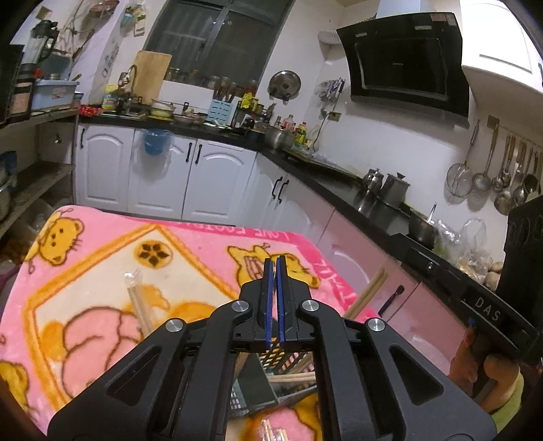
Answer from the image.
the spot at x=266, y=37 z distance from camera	144 centimetres
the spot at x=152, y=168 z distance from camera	113 centimetres
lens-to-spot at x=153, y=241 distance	43 centimetres
